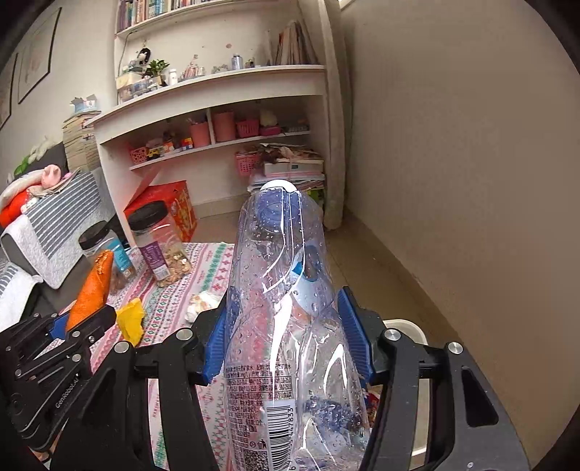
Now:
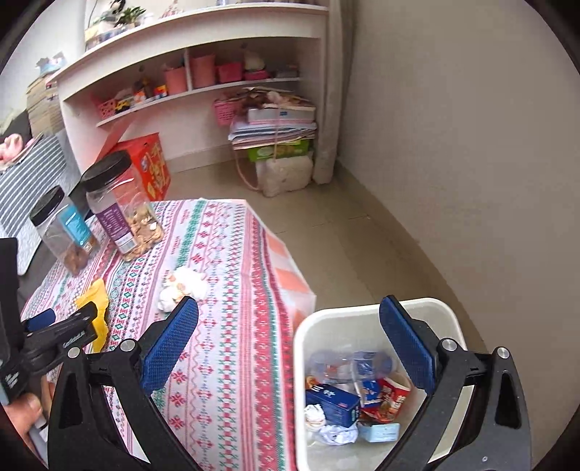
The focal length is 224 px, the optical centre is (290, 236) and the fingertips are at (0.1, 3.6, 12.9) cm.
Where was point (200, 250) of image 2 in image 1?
[220, 281]
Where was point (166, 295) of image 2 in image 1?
[192, 309]
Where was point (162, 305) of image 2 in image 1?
[187, 316]
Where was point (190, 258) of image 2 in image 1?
[212, 286]
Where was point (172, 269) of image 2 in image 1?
[197, 293]
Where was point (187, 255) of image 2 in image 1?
[209, 285]
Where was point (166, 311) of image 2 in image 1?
[190, 322]
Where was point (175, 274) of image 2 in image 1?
[200, 295]
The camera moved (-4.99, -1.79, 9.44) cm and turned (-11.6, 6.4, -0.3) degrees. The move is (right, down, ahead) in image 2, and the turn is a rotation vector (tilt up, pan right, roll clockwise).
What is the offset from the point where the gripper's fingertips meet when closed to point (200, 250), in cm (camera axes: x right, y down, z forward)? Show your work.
Same point in image 1: (220, 281)
Lens distortion: too large to triangulate
Depth by eye ≈ 32.2 cm
Right of the camera ≈ -13.7 cm
Down from the camera ≈ 2.1 cm
Offset = (right, down, depth) - fingertips = (-13.7, 2.1, 32.2) - (0.1, 3.6, 12.9) = (-13.8, -1.5, 19.3) cm
Would closing now pinch that exact spot? no
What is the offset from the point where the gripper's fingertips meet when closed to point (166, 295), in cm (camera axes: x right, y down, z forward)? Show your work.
Same point in image 1: (192, 309)
Lens distortion: too large to triangulate
Depth by eye ≈ 23.1 cm
Right of the camera ≈ -14.8 cm
Down from the camera ≈ 7.1 cm
Offset = (right, down, depth) - fingertips = (-14.8, 7.1, 23.1) - (0.1, 3.6, 12.9) = (-14.9, 3.5, 10.2) cm
Would closing now pinch that exact spot? no
